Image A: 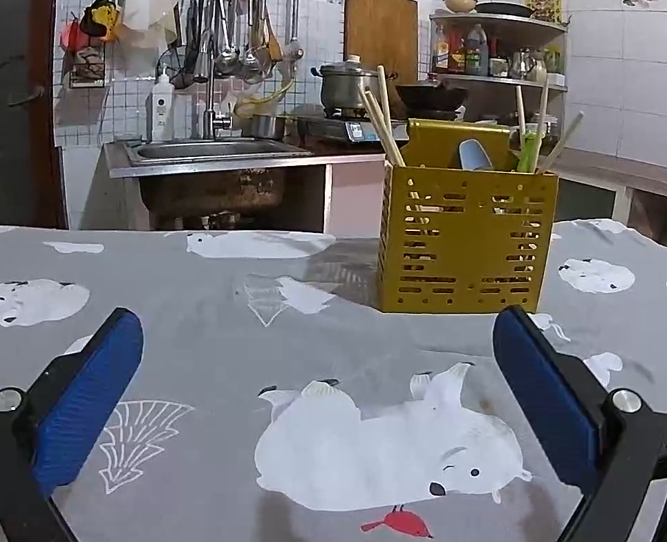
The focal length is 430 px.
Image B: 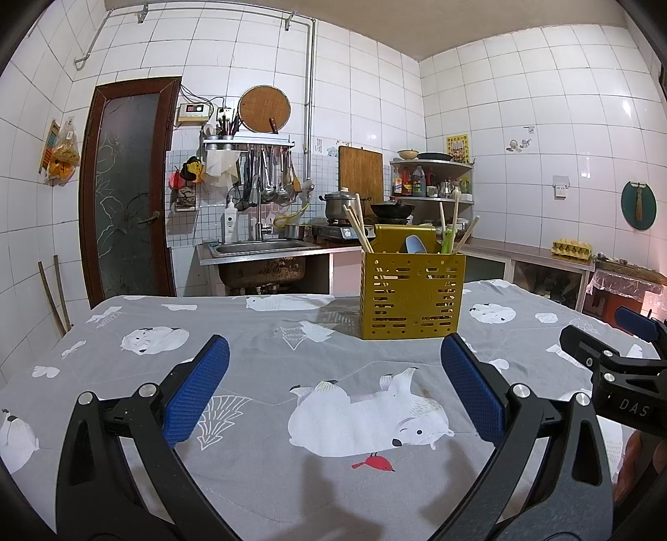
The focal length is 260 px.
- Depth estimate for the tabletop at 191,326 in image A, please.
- Roughly 13.0 inches.
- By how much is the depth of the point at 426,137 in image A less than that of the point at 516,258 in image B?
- 33.0 inches.
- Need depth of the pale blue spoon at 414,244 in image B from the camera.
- Roughly 16.1 inches.
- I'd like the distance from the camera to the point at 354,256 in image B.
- Roughly 54.1 inches.
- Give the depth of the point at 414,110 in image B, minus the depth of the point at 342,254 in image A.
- 66.5 inches.
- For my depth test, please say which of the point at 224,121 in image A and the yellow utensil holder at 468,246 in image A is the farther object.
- The point at 224,121 in image A.
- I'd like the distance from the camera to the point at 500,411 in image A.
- Roughly 9.9 inches.
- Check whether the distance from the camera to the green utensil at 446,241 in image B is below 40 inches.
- Yes.
